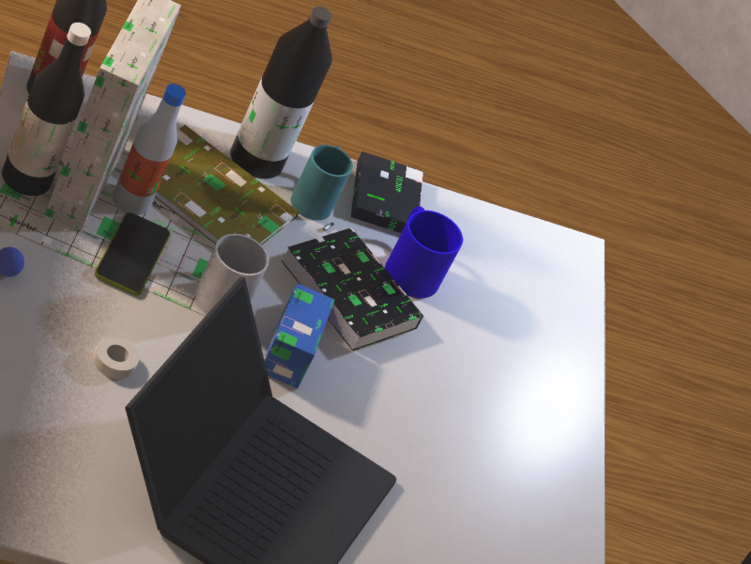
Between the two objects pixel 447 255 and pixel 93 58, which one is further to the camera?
pixel 93 58

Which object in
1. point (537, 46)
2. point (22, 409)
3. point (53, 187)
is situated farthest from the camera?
point (537, 46)

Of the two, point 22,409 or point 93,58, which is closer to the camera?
point 22,409

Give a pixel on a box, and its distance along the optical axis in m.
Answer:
[385,192], 4.059 m

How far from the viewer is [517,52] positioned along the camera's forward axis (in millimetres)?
6010

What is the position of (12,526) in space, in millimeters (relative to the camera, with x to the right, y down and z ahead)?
(-477, 321, 3377)

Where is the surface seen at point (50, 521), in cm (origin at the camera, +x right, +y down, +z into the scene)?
(-43.1, 31.7, 340.6)

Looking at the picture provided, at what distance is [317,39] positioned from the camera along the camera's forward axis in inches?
151.44

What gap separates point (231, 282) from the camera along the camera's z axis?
3714 millimetres

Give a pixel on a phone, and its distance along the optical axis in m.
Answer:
(132, 254), 3.787 m

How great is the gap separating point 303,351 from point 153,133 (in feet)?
1.29

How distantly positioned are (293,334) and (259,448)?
186mm

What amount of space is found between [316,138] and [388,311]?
1.72 m

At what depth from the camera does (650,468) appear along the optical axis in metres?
5.21

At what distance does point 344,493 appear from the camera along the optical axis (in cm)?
360.8

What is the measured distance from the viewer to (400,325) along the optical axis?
3867 mm

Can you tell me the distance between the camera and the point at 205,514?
3492 mm

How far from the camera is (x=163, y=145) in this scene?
3.76 meters

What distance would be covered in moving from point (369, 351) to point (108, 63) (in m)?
0.60
